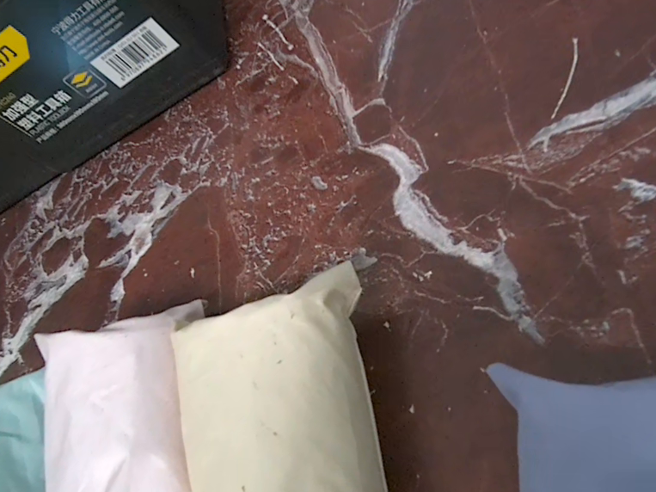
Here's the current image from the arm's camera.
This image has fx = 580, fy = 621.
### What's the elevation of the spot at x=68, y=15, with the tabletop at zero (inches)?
2.9

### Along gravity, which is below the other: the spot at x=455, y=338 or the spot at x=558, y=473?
spot at x=455, y=338

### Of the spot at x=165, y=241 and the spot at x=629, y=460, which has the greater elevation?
spot at x=629, y=460

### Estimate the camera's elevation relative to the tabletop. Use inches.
7.6

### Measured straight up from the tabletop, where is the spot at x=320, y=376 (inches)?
1.6

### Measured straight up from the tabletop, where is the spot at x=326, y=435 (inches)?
1.6

